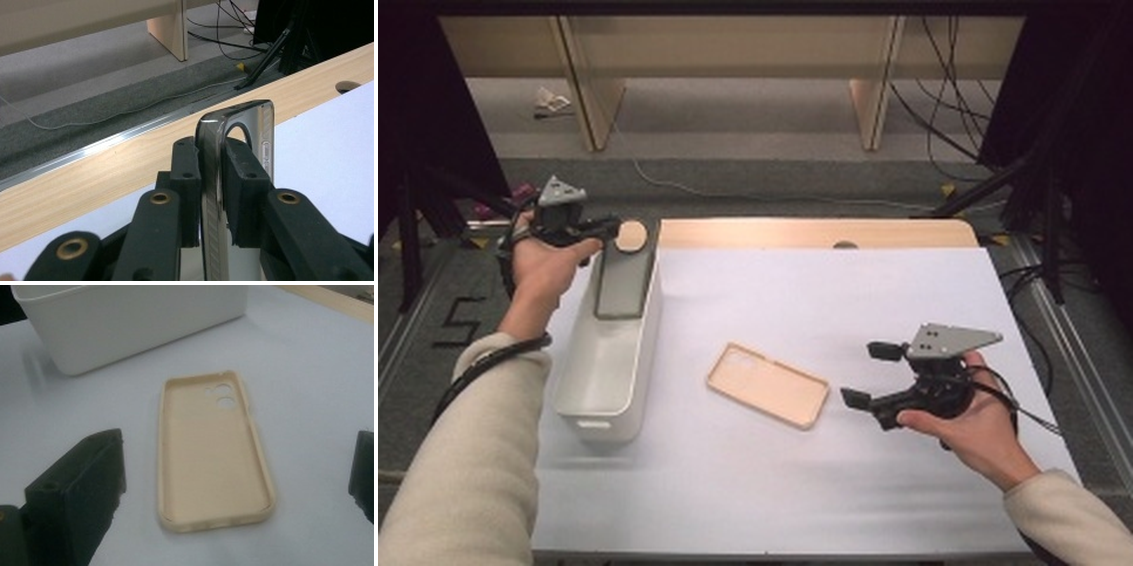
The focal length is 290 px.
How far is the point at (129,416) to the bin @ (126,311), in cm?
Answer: That's roughly 12.4 cm.
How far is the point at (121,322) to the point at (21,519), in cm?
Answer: That's roughly 30.4 cm.
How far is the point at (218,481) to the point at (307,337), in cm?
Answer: That's roughly 24.0 cm.
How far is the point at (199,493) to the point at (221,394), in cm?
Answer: That's roughly 11.5 cm.
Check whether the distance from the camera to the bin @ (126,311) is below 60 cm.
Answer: Yes.
